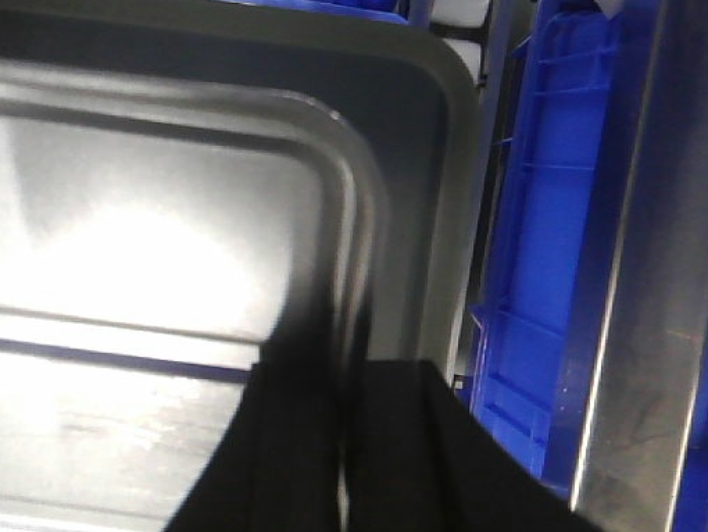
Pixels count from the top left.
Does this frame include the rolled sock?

No

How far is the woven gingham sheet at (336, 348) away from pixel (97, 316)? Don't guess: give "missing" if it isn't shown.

missing

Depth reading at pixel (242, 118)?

13.2 cm

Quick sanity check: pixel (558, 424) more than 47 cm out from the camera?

No

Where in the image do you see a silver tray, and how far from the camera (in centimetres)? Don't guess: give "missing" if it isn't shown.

(100, 261), 14.5 cm

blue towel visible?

No

